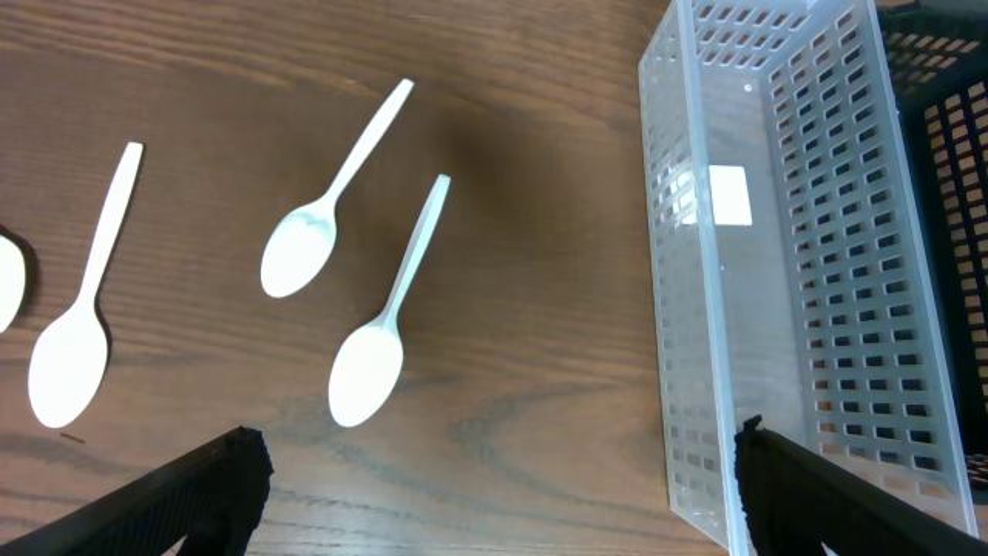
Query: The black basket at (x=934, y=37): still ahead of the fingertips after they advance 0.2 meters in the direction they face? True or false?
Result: true
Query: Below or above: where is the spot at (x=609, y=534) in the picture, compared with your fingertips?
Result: In the picture, the spot at (x=609, y=534) is below the fingertips.
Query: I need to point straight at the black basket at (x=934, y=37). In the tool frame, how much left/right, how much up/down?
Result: It's 30.1 centimeters right and 7.1 centimeters up in the gripper's frame.
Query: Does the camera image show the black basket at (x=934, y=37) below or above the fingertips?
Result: The black basket at (x=934, y=37) appears above the fingertips in the camera image.
